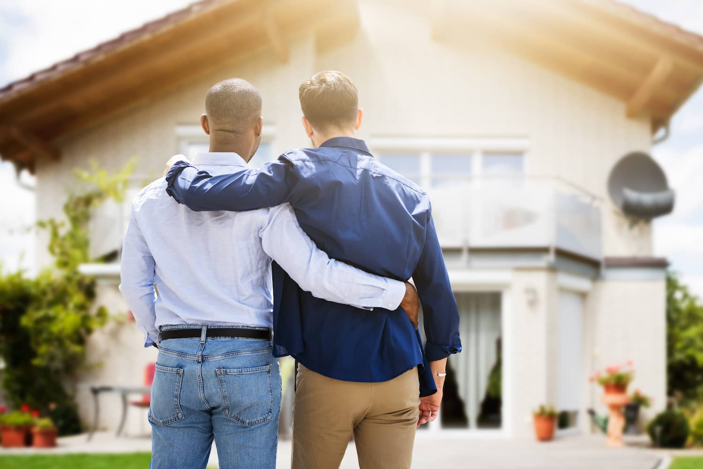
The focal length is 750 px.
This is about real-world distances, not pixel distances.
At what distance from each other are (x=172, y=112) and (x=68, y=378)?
14.8 feet

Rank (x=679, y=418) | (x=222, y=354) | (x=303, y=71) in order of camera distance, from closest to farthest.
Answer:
(x=222, y=354), (x=679, y=418), (x=303, y=71)

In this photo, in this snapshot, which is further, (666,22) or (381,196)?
(666,22)

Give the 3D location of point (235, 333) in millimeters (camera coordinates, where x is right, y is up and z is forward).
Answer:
(-345, -294, 2219)

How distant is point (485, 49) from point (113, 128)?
649 cm

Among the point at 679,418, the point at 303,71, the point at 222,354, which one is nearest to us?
the point at 222,354

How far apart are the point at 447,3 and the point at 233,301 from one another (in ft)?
36.3

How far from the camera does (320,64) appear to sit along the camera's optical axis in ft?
42.1

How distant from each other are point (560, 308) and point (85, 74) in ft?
26.5

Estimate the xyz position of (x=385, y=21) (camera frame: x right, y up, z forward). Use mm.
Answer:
(593, 3761, 13188)

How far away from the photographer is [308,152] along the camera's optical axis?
2334 millimetres

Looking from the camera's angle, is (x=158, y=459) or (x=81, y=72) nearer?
(x=158, y=459)

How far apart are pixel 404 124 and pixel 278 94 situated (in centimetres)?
224

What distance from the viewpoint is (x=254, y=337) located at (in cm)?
225

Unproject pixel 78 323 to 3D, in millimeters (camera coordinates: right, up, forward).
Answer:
(-3982, -1300, 10852)

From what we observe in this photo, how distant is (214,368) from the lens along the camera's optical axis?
7.10 ft

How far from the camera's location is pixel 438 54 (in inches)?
512

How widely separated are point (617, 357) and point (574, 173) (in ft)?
10.2

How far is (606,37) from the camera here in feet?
38.4

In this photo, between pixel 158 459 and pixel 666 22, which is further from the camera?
pixel 666 22

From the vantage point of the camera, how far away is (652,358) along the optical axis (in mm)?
11969

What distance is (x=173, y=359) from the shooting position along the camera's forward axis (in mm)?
2213

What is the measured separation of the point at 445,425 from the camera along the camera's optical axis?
1115cm
